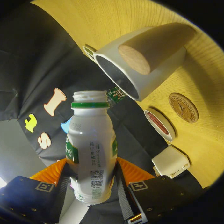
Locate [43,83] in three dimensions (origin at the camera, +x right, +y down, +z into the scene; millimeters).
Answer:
(-653, -335, 834)

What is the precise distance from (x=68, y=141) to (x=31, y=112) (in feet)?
3.97

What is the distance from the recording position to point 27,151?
41.39 inches

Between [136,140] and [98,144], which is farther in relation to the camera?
[136,140]

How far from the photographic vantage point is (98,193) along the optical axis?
9.1cm

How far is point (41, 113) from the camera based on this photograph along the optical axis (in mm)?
906

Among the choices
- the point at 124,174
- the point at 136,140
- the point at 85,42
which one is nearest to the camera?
the point at 124,174

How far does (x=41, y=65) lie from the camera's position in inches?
27.34

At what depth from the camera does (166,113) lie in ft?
1.03

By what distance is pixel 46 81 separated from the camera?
829mm

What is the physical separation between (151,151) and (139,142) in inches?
5.53

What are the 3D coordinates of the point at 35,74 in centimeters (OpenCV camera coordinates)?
(-70.3, -42.4, 74.0)

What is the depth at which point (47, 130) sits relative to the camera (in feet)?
2.99

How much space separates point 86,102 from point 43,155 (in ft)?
4.28

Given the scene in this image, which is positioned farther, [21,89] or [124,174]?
[21,89]

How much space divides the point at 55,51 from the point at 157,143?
3.935 ft

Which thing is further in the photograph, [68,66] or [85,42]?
[68,66]

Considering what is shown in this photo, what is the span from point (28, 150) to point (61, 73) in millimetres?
1332

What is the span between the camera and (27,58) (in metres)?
0.54

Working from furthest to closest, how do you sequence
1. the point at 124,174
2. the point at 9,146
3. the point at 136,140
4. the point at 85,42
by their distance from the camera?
the point at 9,146
the point at 136,140
the point at 85,42
the point at 124,174

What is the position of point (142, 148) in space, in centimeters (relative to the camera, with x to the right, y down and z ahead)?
(24.8, 31.1, 74.1)

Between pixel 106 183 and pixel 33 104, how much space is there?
120.3 cm

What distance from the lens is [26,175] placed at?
35.98 inches
